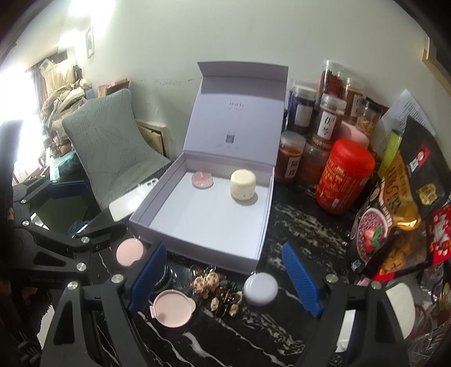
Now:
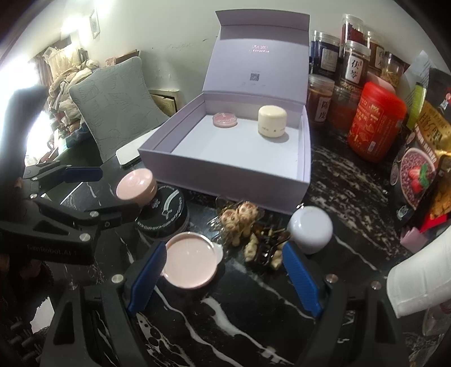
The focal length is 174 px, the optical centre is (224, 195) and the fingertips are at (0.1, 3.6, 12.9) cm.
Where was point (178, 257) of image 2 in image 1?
[164, 308]
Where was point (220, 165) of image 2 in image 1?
[193, 245]
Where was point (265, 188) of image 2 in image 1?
[227, 260]
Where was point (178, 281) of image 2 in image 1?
[165, 323]
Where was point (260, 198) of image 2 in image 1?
[224, 264]
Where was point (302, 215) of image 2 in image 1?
[253, 281]
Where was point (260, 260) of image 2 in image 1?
[220, 312]
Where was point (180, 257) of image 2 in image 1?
[165, 308]
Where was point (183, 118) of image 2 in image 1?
[166, 182]
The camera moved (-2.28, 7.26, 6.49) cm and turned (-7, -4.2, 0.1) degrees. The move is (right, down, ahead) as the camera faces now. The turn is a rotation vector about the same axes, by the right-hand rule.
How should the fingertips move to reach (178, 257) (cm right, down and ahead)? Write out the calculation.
In image 1: (164, 308)
Lens distortion: too large to triangulate
Depth by eye ≈ 16.2 cm
Right of the camera ≈ -4.6 cm
Down from the camera ≈ 6.2 cm
Offset = (right, down, depth) − fingertips = (-4.6, 6.2, 16.2) − (0.1, 3.6, 12.9) = (-4.7, 2.6, 3.3) cm
If I closed now, would that point be between the fingertips? no
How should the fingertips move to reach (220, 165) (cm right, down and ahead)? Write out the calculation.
In image 1: (193, 245)
Lens distortion: small
With the camera's turn undone = (193, 245) rotated by (7, 4.2, -0.1) degrees = (207, 222)
Disparity in y = 222 − 165 = 57 px
Pixels from centre = 222 − 195 = 27 px
Depth = (focal length × move down − pixels from centre × move ahead) / disparity = (174 × 7.26 − 27 × 6.49) / 57 = (1263.24 − 175.23) / 57 = 1088.01 / 57 = 19.1 cm
Right of the camera = (x − centre x) × depth / focal length = (220 − 224) × 19.1 / 174 = -0.4 cm
Down from the camera = (y − centre y) × depth / focal length = (165 − 195) × 19.1 / 174 = -3.3 cm
Offset = (right, down, depth) − fingertips = (-0.4, -3.3, 19.1) − (0.1, 3.6, 12.9) = (-0.5, -6.9, 6.2) cm
If I closed now, would that point be between the fingertips? no
